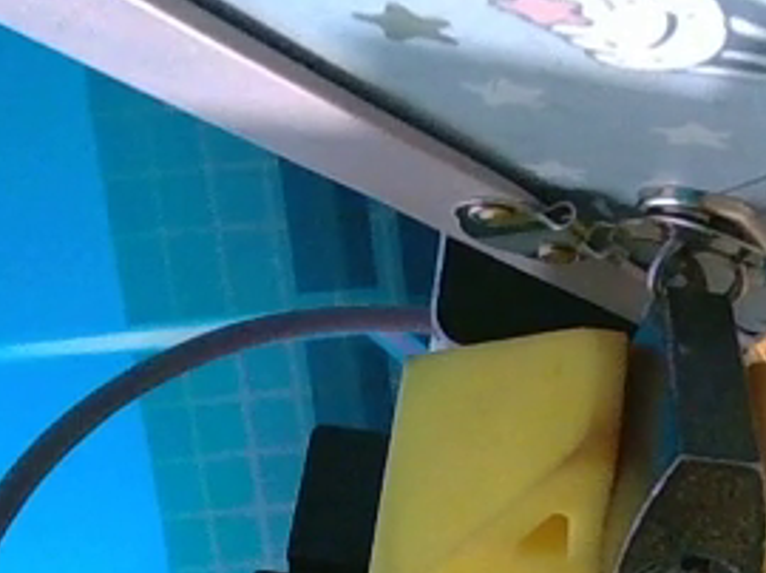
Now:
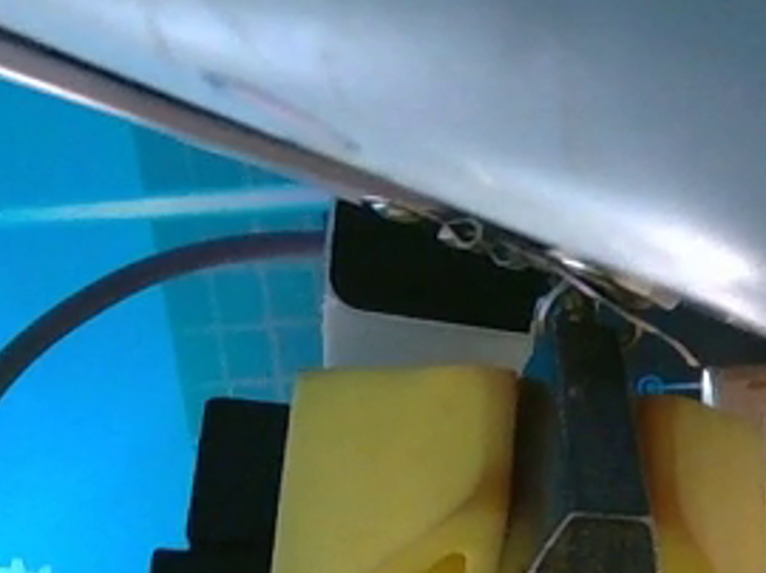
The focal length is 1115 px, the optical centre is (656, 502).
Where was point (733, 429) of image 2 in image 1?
moved
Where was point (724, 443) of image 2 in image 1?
moved
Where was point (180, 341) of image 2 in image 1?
[160, 473]
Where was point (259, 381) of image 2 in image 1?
[240, 510]
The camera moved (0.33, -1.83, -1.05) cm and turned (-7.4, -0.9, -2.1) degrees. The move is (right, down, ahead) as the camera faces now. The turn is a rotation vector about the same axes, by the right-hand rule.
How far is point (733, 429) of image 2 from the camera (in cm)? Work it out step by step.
Match in image 1: it moved, so can't triangulate
Estimated depth ≈ 13.5 cm
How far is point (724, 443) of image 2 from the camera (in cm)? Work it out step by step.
Match in image 1: it moved, so can't triangulate
Estimated depth ≈ 13.3 cm
